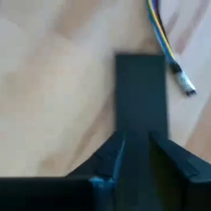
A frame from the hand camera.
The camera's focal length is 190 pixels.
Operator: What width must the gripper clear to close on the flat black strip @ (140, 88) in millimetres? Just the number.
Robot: 47
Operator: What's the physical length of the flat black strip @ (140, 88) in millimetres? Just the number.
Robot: 69
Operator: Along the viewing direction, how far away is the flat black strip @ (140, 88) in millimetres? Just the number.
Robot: 174
